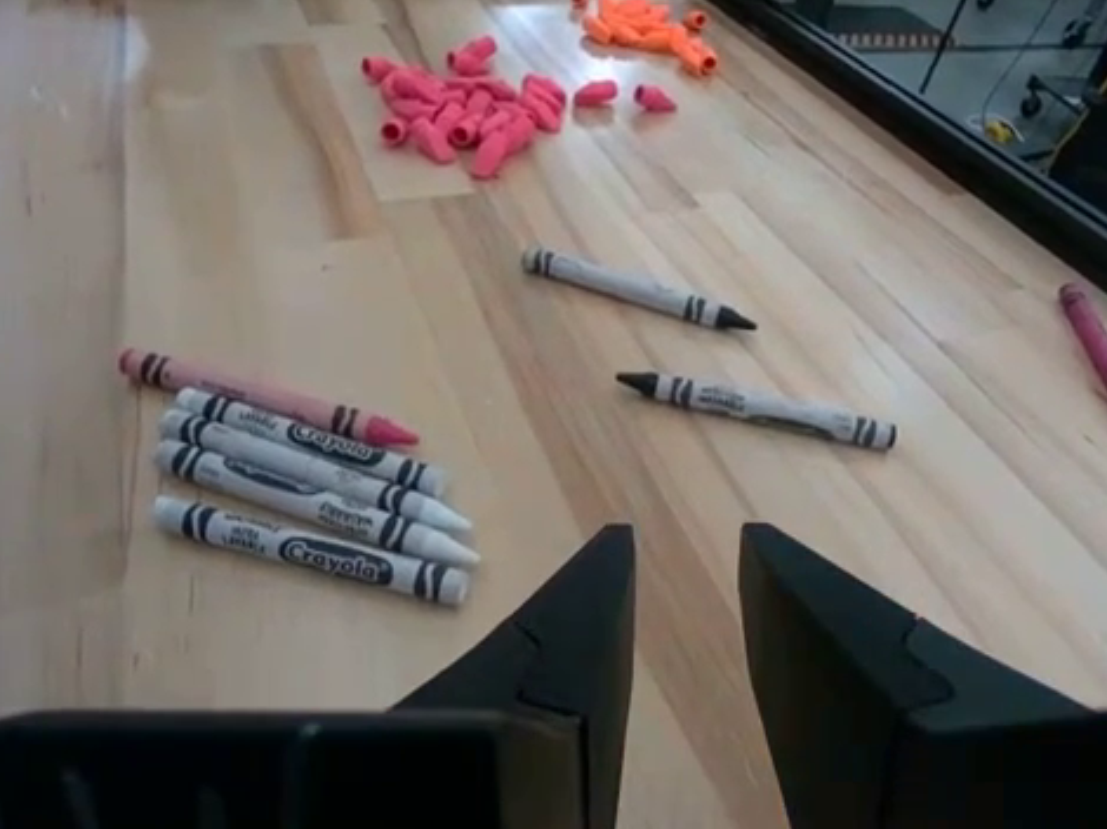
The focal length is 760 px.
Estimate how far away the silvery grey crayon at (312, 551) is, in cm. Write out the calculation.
Physical span ~ 8.1 cm
Edges: (155, 511), (467, 591)
Apparent span = sqrt((467 - 155)**2 + (591 - 511)**2) = 322 px
Distance = focal length * physical span / apparent span = 760 * 8.1 / 322 = 19.1 cm
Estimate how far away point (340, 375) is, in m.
0.239
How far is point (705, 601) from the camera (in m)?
0.197
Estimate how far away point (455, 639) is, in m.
0.180
